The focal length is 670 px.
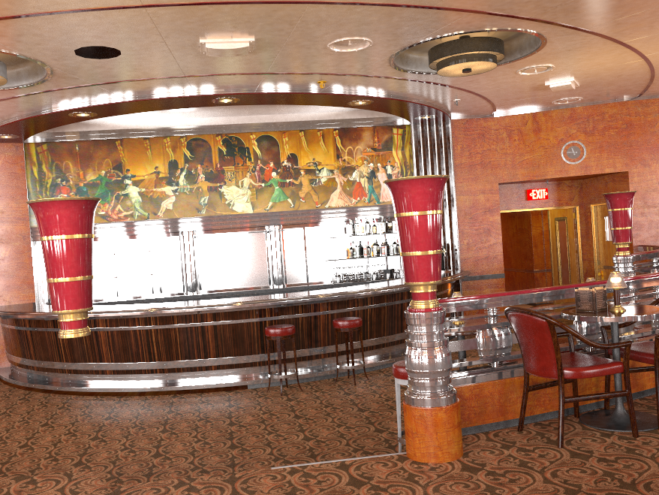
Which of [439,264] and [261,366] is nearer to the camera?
[439,264]

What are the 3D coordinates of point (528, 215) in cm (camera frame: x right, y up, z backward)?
(419, 68, -1418)

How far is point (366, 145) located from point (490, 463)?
8057 mm

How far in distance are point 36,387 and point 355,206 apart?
18.3ft

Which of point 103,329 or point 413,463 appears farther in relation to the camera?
point 103,329

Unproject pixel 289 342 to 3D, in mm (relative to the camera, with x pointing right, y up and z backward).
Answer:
(-492, -1158, -8130)

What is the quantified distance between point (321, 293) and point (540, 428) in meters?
4.24

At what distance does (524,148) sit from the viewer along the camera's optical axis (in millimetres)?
11153

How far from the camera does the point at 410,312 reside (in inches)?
153

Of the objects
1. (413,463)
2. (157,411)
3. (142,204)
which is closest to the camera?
(413,463)

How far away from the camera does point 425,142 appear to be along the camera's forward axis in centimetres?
1122

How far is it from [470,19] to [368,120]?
511 cm

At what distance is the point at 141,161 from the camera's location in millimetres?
10626

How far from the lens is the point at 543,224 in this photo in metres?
14.1

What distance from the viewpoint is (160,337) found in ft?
26.1

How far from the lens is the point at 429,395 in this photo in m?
3.80

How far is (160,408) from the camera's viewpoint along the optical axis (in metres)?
7.17

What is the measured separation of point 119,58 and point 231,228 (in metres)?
4.88

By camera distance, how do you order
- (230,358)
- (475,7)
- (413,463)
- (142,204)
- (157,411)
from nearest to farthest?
(413,463), (475,7), (157,411), (230,358), (142,204)

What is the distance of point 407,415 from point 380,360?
4798 mm

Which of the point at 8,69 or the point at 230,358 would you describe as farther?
the point at 230,358

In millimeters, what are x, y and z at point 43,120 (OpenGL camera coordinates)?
(-3782, 1680, -8724)

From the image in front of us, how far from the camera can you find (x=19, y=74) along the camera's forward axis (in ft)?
23.4
